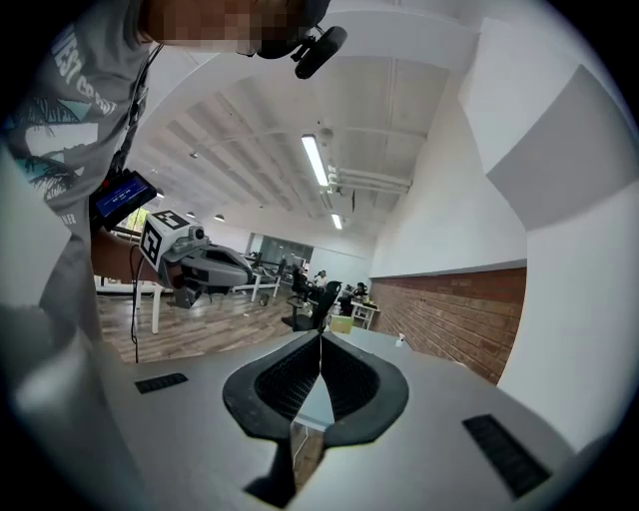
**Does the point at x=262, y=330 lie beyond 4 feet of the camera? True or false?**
True

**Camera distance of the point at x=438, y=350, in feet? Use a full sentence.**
The point at x=438, y=350 appears at a camera distance of 2.4 feet.

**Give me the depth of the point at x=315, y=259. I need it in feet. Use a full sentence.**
In this image, the depth of the point at x=315, y=259 is roughly 16.6 feet.

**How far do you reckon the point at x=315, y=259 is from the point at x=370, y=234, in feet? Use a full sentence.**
The Euclidean distance from the point at x=315, y=259 to the point at x=370, y=234 measures 7.0 feet.

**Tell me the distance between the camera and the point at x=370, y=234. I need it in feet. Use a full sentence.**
From where the picture was taken, the point at x=370, y=234 is about 16.4 feet away.

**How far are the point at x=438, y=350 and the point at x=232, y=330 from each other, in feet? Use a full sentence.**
The distance separating the point at x=438, y=350 and the point at x=232, y=330 is roughly 8.0 feet.

